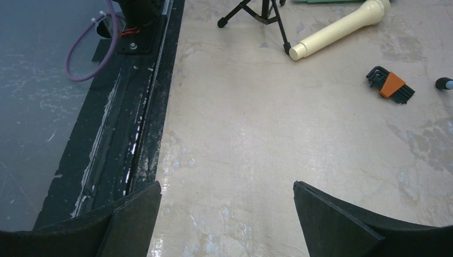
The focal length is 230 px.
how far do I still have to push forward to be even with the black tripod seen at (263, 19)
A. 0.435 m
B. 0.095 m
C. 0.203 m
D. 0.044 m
A
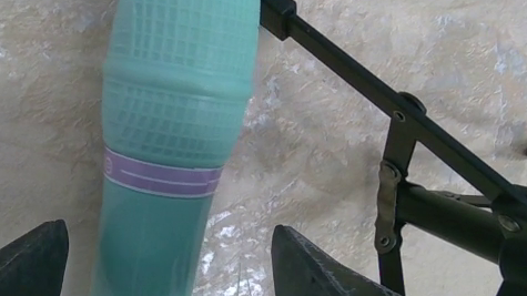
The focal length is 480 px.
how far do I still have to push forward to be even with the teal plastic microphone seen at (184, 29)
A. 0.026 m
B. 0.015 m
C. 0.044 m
A
